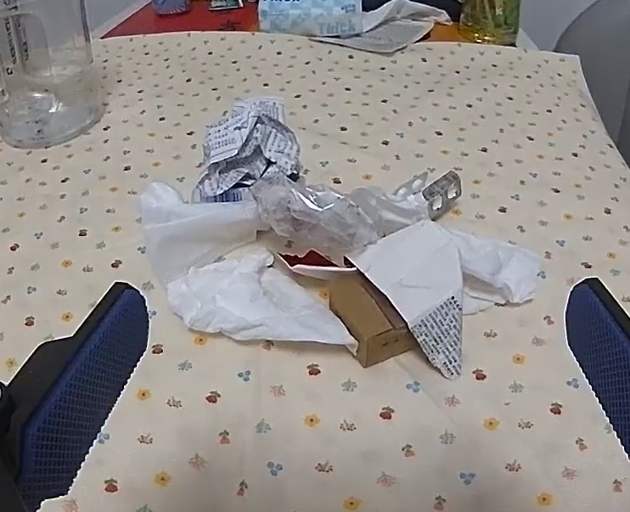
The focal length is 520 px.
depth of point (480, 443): 24.0 centimetres
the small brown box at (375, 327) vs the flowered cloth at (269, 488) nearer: the flowered cloth
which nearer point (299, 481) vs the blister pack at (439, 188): point (299, 481)
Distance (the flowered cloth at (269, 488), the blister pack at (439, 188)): 22.6 centimetres
